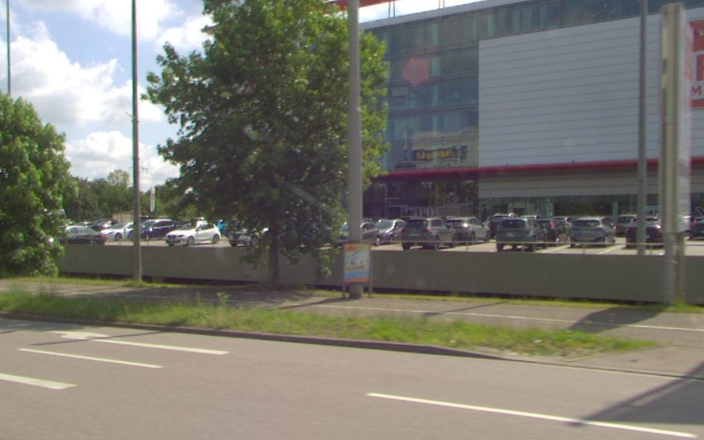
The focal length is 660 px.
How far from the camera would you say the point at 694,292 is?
18.5 metres

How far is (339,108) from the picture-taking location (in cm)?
1644

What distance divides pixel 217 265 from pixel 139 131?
8.16 meters

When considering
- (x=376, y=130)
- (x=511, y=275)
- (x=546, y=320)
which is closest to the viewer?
(x=546, y=320)

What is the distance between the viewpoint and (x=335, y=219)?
1822 cm

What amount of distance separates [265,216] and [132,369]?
8.77 m

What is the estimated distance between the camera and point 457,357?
9324 millimetres

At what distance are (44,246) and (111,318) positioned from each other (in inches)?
529

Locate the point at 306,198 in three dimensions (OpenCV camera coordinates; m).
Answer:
(-1.20, -0.55, 17.33)

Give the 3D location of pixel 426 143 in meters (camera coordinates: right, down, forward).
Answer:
(8.78, -8.72, 79.60)

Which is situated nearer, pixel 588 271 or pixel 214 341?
pixel 214 341

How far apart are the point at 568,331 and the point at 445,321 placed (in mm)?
1939

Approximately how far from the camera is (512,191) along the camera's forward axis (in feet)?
243

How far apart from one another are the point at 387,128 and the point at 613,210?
56.8m

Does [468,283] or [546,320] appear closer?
[546,320]

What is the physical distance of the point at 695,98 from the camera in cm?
6545

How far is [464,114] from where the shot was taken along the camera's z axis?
254ft

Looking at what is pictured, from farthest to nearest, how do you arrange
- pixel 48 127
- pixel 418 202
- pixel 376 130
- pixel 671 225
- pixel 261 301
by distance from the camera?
pixel 418 202
pixel 48 127
pixel 376 130
pixel 261 301
pixel 671 225

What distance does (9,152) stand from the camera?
76.9ft

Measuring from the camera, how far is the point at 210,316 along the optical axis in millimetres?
12212

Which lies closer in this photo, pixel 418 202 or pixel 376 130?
pixel 376 130

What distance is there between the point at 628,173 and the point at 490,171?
535 inches

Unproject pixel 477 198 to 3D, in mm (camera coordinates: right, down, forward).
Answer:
(14165, -2347, 75923)
